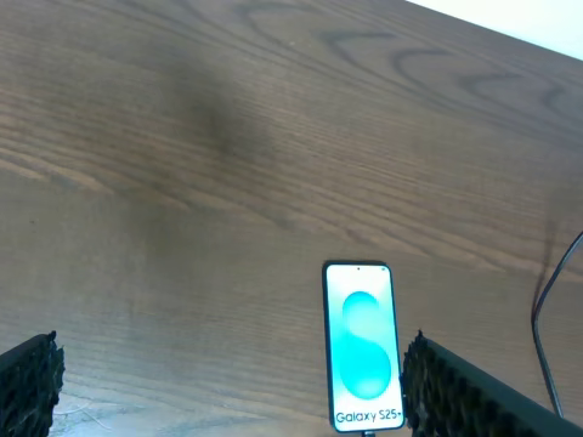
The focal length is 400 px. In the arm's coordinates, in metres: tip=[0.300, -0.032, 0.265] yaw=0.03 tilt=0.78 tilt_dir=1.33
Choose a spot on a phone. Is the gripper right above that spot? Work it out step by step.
Phone: pixel (361, 328)
Where the gripper would land: (155, 340)
Gap right in the picture ≈ 0.199 m
Gap up in the picture ≈ 0.012 m
Picture right, in the arm's axes = (cos(yaw), sin(yaw)) = (cos(0.03), sin(0.03)) = (1.000, 0.030)
Picture up, in the arm's axes = (-sin(yaw), cos(yaw)) = (-0.030, 1.000)
Move = gap right · picture right + gap up · picture up = 0.199 · (1.000, 0.030) + 0.012 · (-0.030, 1.000) = (0.199, 0.018) m
Target = tip + move = (0.300, -0.032) + (0.199, 0.018) = (0.499, -0.014) m
Length of the move = √(0.199² + 0.018²) = 0.200 m
Lined up (within 0.02 m)? 0.200 ≥ 0.02, so no
